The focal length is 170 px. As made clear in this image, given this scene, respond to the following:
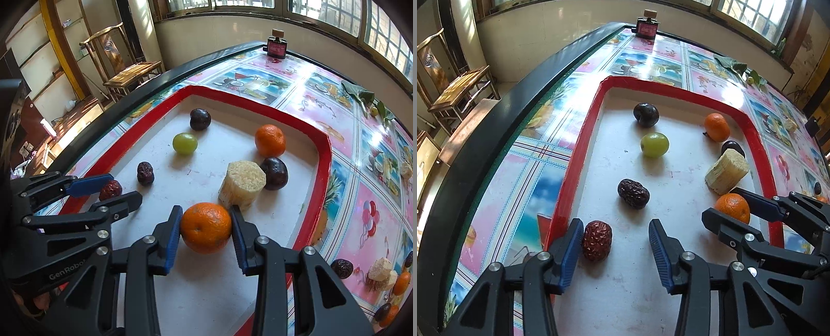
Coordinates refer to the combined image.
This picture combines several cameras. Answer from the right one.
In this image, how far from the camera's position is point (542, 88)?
7.85 inches

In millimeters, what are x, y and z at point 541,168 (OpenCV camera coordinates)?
(-76, 0, 148)

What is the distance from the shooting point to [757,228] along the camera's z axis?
0.138 meters

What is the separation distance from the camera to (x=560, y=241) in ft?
0.301

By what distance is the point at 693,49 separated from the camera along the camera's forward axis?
14.96 inches

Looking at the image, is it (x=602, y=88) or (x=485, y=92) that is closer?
(x=602, y=88)

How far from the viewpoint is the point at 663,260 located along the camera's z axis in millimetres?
78

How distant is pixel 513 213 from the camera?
12.3cm

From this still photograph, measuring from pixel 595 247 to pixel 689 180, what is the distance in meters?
0.103

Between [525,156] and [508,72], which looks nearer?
[525,156]

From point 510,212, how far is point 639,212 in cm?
11.0

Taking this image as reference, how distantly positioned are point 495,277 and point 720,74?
0.482 meters

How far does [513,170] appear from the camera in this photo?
143 millimetres

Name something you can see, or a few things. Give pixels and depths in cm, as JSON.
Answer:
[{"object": "sugarcane chunk", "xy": [726, 175], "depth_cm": 13.4}, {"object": "dark plum", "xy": [646, 114], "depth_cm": 16.7}, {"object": "red date", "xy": [597, 241], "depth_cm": 10.5}, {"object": "dark date", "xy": [633, 193], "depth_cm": 12.4}, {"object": "green grape", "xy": [655, 144], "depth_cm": 14.8}, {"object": "red-rimmed white tray", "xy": [572, 167], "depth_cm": 12.1}]

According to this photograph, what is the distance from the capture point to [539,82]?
20.7 cm

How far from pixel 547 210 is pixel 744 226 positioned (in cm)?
14.8

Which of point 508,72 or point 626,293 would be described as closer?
point 626,293

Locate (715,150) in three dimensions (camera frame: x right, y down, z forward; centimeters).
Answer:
(10.5, -2.1, 17.9)
